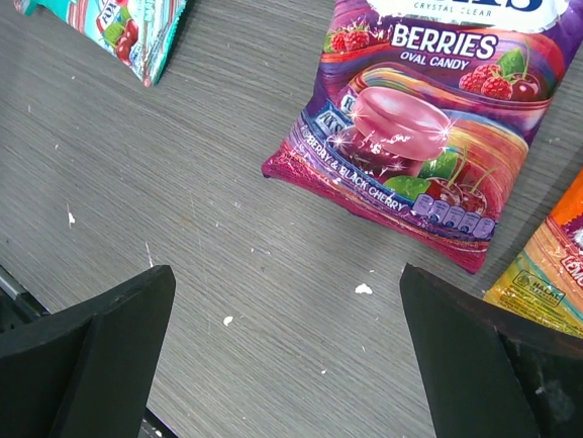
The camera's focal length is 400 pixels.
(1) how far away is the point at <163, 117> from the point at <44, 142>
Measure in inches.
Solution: 6.0 inches
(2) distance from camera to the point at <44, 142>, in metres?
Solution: 0.380 metres
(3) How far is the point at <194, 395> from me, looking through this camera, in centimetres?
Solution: 30.9 centimetres
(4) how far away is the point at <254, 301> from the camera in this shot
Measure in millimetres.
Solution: 282 millimetres
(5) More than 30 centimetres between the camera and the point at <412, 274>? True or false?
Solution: false
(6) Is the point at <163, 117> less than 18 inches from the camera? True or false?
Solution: true
